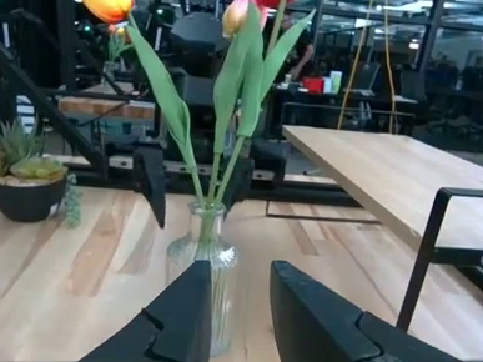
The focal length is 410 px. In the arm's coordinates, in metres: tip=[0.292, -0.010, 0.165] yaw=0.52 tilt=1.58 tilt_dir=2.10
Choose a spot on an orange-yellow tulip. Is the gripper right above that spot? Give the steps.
Orange-yellow tulip: at (111, 11)
Spot straight below the gripper: below the image
Offset right in the image ~ -0.092 m
Offset up in the image ~ 0.238 m
Image right, in the arm's axes = (cos(yaw), sin(yaw)) = (cos(0.52), sin(0.52)) = (0.868, 0.497)
Image up, in the arm's axes = (-sin(yaw), cos(yaw)) = (-0.497, 0.868)
Move = offset right * image right + offset up * image up = -0.092 * (0.868, 0.497) + 0.238 * (-0.497, 0.868) = (-0.198, 0.161) m
Target = tip + move = (0.292, -0.010) + (-0.198, 0.161) = (0.094, 0.151) m
Distance to move = sqrt((-0.198)**2 + 0.161**2) = 0.255 m
Lined up (within 0.02 m)? 0.255 >= 0.02, so no
